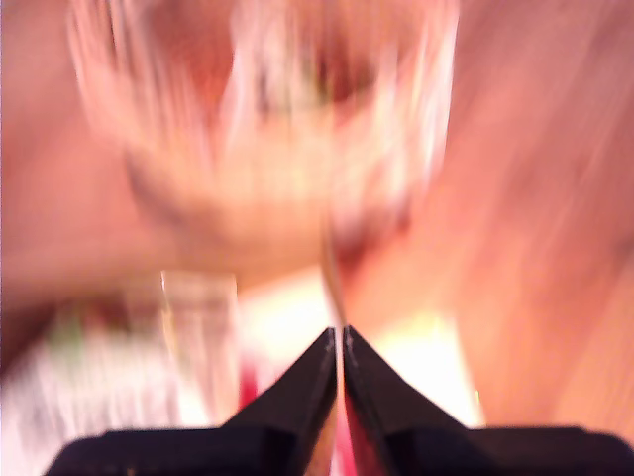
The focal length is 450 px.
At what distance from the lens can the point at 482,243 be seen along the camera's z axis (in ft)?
0.956

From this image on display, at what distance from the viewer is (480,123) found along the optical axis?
1.068ft

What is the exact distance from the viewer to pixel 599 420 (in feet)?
0.811

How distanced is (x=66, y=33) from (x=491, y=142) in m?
0.380

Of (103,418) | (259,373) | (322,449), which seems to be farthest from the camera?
(259,373)

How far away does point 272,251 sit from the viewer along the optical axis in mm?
301

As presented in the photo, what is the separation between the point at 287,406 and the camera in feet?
0.285

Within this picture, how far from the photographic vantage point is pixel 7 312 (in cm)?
27.5

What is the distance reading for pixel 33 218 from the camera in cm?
33.2

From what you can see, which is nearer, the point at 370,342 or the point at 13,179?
the point at 370,342

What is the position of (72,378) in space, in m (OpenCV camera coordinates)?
(-0.128, 0.069, 0.230)

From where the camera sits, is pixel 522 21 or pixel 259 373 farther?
pixel 522 21

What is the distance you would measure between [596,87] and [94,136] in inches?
15.02

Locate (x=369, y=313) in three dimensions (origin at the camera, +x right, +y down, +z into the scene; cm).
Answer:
(2.9, 4.4, 28.1)

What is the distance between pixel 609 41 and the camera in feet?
1.122

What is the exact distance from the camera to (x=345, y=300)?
0.935 feet

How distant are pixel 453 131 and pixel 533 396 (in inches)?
7.21

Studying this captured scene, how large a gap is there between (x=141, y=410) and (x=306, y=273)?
123mm

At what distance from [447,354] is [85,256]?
0.823ft

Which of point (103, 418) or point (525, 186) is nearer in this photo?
point (103, 418)

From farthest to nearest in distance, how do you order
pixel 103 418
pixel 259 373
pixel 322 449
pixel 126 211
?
pixel 126 211
pixel 259 373
pixel 103 418
pixel 322 449

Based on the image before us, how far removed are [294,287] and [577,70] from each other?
263mm

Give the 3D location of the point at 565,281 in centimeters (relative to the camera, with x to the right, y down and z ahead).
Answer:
(14.9, 2.3, 27.7)
